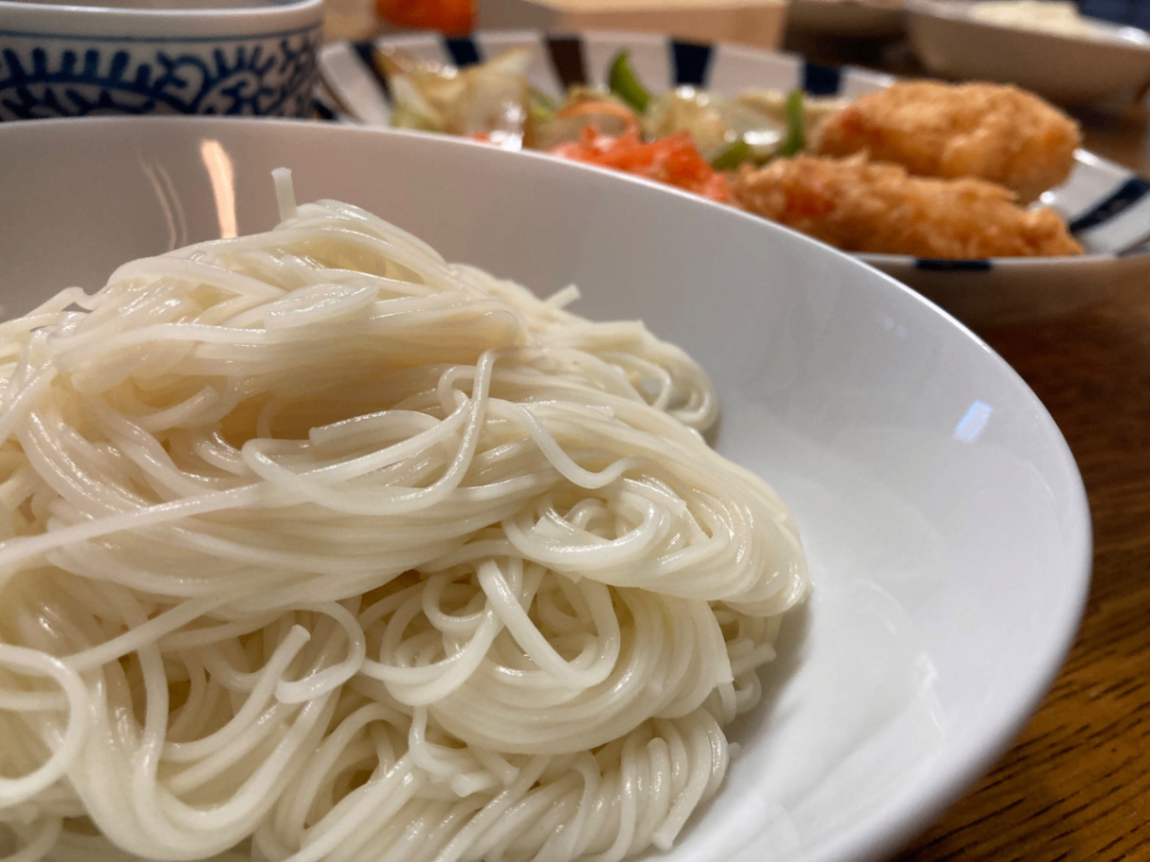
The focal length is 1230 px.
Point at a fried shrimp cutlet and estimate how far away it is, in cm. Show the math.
Position in the image: (900, 210)
Endpoints: (730, 186), (1075, 242)
Size in the image = √((1075 - 730)² + (242 - 186)²) = 350 px
Actual size ≈ 9.5 cm
Depth = focal length · actual size / size in the image = 1230 · 9.5 / 350 = 33.4 cm
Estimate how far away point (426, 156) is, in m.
0.263
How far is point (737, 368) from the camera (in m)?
0.250
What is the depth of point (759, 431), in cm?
24.2
